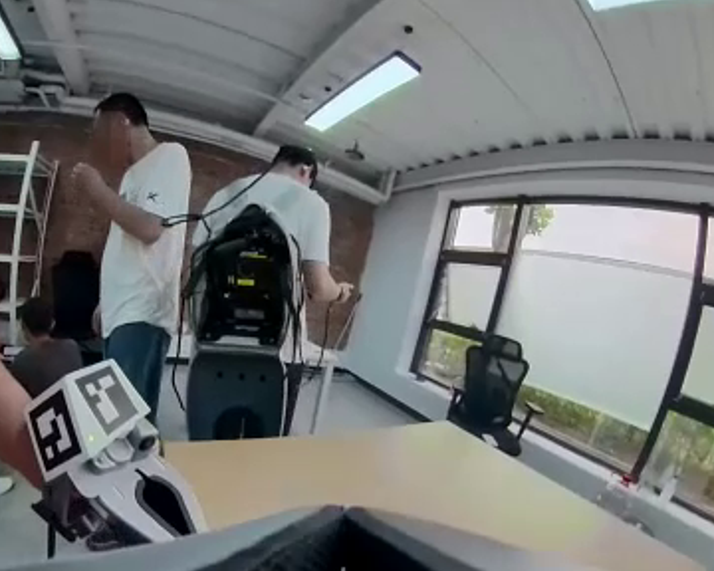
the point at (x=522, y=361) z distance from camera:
7.2 ft
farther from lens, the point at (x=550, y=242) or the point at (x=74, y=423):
the point at (x=550, y=242)
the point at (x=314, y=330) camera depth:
13.8 ft
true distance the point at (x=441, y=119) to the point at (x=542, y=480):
9.8 ft
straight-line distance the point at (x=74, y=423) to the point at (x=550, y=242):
11.6 ft
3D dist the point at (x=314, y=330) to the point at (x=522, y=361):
9.2 ft
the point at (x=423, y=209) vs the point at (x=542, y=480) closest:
the point at (x=542, y=480)
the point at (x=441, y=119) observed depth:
9.1 ft
